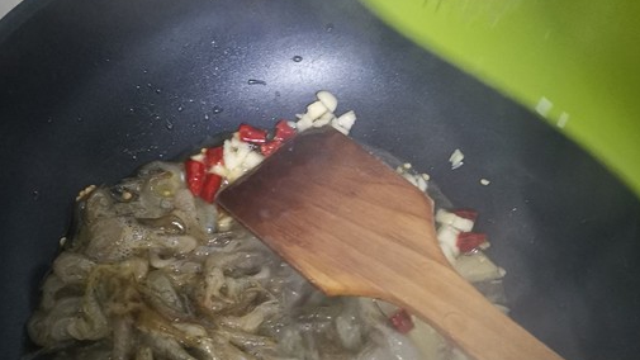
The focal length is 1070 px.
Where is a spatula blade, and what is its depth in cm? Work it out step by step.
Pixel: (336, 214)
Edge pixels: (247, 174), (442, 260)
Span in the image = √((442 − 247)² + (260 − 174)²) = 213 px
True span ≈ 9.7 cm
Depth = focal length × true span / span in the image = 1070 × 9.7 / 213 = 48.7 cm
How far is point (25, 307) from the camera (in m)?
0.491
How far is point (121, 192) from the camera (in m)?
0.525
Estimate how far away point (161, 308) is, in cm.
48.4
